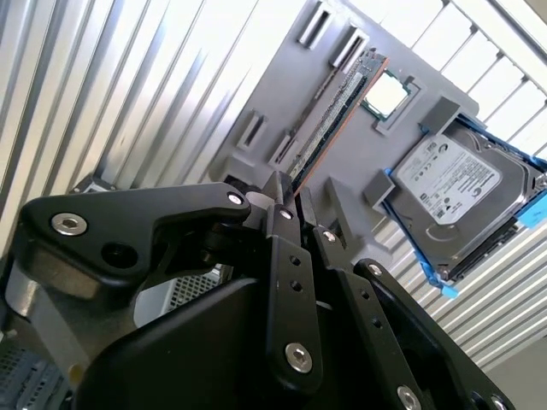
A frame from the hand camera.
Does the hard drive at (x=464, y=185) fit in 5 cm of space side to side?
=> Nope
